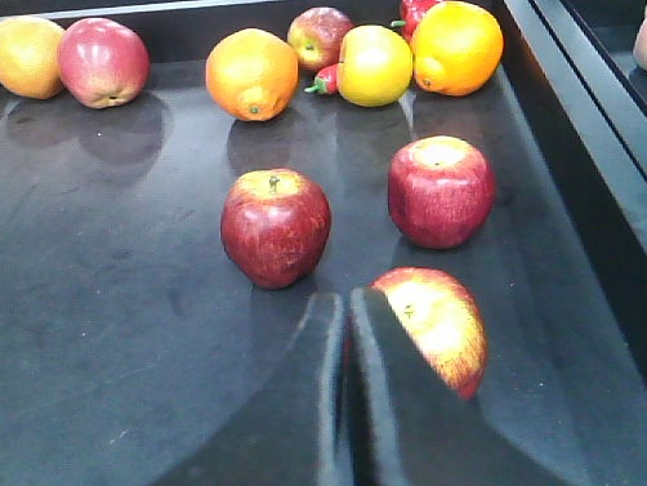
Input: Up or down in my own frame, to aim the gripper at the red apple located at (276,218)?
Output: down
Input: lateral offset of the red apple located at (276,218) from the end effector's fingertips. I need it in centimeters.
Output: 4.0 cm left
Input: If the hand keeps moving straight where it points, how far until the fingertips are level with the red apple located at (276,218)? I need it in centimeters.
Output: 27.5 cm
